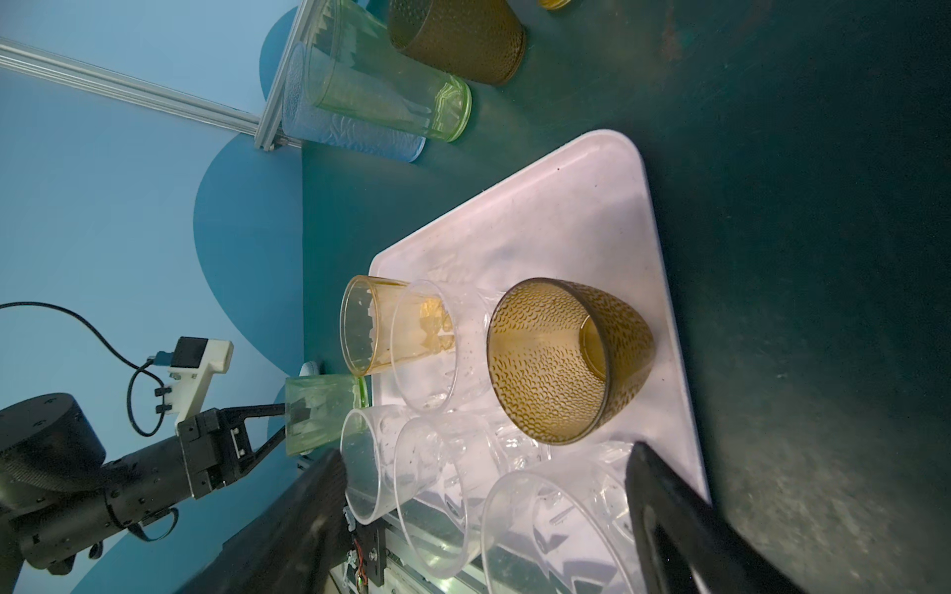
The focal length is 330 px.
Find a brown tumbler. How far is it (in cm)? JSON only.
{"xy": [460, 35], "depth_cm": 24.5}
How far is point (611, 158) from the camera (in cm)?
22.2
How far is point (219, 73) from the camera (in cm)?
67.5
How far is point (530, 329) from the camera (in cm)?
20.6
